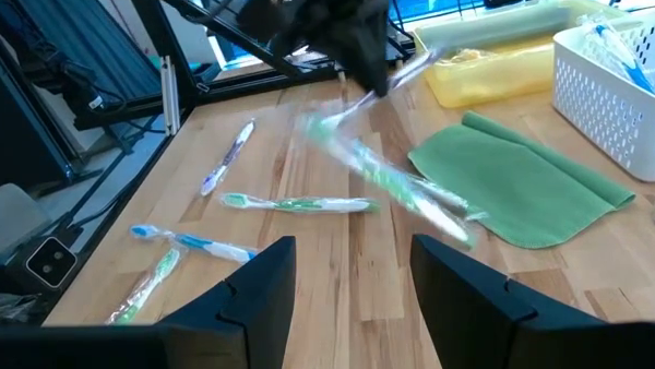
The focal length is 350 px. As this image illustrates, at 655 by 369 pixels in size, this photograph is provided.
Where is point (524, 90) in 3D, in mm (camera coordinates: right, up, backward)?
(265, 127, -475)

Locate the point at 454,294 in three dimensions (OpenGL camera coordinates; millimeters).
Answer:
(28, -24, -77)

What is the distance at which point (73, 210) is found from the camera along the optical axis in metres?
2.05

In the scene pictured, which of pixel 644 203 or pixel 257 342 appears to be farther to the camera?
pixel 644 203

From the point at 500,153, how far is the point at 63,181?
2809 mm

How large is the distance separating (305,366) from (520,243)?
202mm

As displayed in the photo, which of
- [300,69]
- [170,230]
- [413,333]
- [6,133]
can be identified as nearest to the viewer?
[413,333]

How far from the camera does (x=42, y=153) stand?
2.25 metres

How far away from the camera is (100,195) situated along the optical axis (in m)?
2.11

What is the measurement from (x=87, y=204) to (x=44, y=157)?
21.78 inches

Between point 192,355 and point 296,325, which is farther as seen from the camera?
point 296,325

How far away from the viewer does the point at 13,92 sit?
205.7 centimetres

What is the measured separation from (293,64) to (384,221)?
421 mm

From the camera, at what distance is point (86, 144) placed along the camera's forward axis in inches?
103.28

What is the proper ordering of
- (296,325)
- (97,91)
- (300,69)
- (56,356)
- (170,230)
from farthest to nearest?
(97,91)
(300,69)
(170,230)
(296,325)
(56,356)

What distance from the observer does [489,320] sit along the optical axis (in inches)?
2.55

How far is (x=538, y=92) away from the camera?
0.47 m

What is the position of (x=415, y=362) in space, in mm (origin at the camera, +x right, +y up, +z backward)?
(61, -124, -244)

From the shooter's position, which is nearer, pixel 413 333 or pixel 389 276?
pixel 413 333

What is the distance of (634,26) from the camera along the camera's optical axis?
0.40 m

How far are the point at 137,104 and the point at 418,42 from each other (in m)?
0.58

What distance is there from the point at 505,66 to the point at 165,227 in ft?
1.57

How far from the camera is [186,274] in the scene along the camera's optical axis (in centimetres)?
35.7
